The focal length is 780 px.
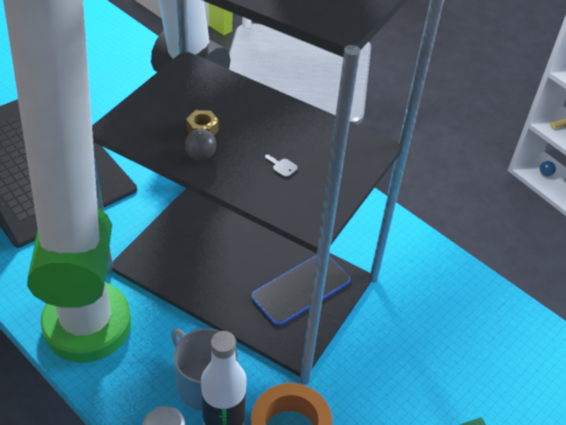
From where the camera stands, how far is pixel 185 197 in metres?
1.424

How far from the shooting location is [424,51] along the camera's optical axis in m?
0.979

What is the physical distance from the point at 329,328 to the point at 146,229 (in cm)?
37.2

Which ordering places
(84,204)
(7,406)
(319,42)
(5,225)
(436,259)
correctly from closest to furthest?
(319,42) → (84,204) → (5,225) → (436,259) → (7,406)

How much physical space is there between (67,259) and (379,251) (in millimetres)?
504

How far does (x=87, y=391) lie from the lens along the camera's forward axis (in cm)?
116.4

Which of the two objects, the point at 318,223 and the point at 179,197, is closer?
the point at 318,223

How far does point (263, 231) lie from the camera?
1.380 meters

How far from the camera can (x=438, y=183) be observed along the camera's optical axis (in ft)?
8.993

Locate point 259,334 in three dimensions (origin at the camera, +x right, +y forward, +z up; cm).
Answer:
(-3.7, 123.4, -19.3)

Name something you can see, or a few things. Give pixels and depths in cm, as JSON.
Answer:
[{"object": "ball", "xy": [200, 144], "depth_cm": 103.0}, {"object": "key", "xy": [283, 166], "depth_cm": 105.7}, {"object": "phone", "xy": [296, 290], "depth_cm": 128.5}, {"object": "nut", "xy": [202, 119], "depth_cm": 110.5}]

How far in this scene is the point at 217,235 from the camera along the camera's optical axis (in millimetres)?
1368

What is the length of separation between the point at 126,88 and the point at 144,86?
50.5cm

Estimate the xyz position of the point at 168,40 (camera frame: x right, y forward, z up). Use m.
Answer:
(-0.198, 1.345, 0.298)

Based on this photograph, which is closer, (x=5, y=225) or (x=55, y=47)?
(x=55, y=47)

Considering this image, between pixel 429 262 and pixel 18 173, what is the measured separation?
2.525ft

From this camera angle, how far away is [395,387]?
3.927ft

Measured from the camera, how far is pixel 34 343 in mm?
1215
